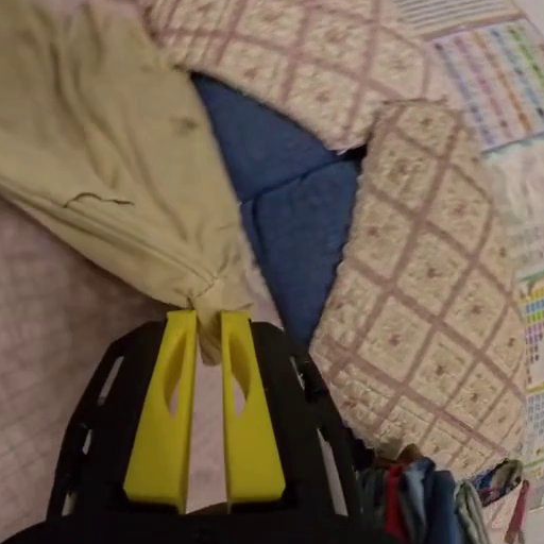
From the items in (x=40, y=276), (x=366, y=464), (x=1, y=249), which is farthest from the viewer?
(x=366, y=464)

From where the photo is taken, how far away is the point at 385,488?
44.8cm

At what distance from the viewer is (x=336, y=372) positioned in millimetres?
636

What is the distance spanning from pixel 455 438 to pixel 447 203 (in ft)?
2.034

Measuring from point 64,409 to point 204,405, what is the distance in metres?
0.202

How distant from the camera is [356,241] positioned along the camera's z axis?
0.622m

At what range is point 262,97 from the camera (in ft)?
1.961

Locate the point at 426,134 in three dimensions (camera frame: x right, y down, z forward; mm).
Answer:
(386, -343, 657)

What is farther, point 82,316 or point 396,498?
point 396,498

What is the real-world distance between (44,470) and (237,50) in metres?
0.794

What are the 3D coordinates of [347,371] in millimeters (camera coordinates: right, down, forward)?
(174, 214, 630)

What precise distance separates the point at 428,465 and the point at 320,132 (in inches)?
27.94

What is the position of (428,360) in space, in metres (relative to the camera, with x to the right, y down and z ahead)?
(0.380, 0.196, 0.643)

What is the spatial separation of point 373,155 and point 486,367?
23.71 inches

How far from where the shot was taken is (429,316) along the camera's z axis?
639mm

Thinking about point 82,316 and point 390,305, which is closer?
point 82,316

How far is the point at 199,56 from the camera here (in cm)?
57.2

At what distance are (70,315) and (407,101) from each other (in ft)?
2.673

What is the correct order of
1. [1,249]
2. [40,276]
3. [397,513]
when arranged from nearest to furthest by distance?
[1,249], [40,276], [397,513]

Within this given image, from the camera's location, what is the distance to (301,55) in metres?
0.596

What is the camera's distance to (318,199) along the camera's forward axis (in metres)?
0.659

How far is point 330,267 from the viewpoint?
0.624 m

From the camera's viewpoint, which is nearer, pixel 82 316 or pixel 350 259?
pixel 82 316
